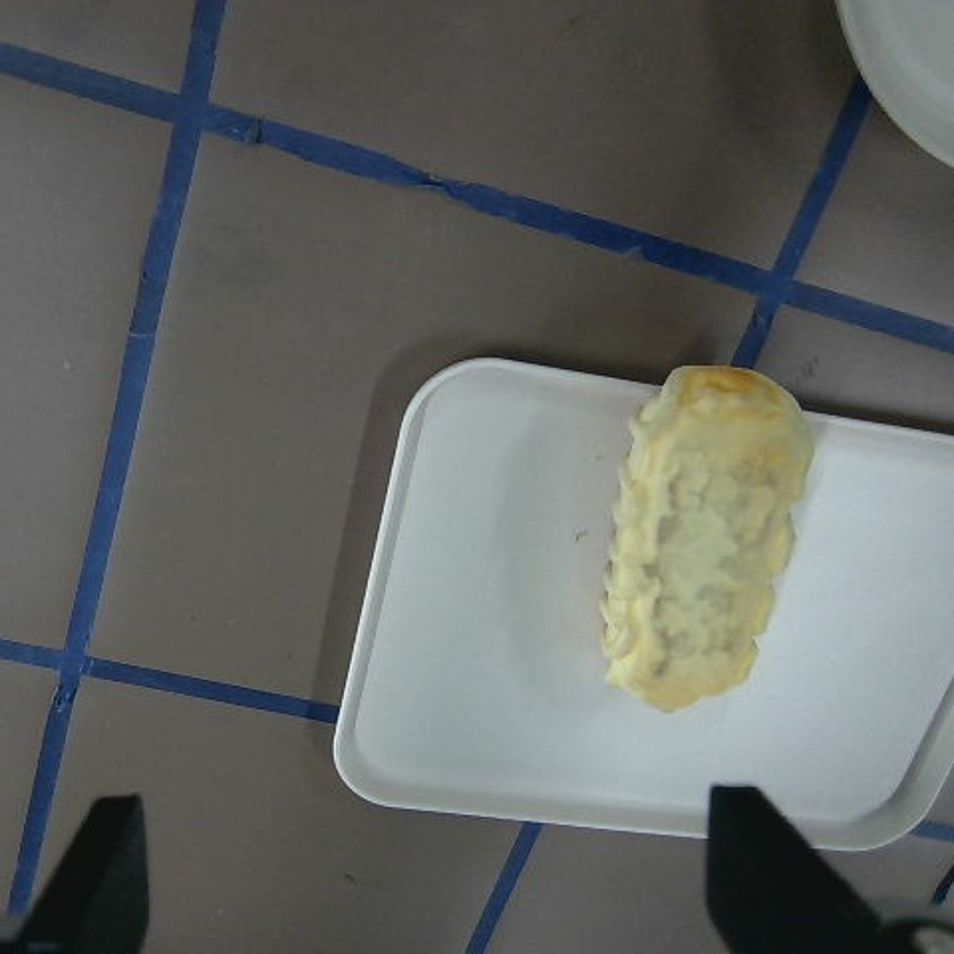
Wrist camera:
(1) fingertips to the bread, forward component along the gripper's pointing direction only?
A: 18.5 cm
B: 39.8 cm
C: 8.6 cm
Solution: A: 18.5 cm
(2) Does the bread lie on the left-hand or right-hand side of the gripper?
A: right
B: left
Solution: A: right
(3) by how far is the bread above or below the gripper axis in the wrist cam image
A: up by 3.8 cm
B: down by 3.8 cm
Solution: A: up by 3.8 cm
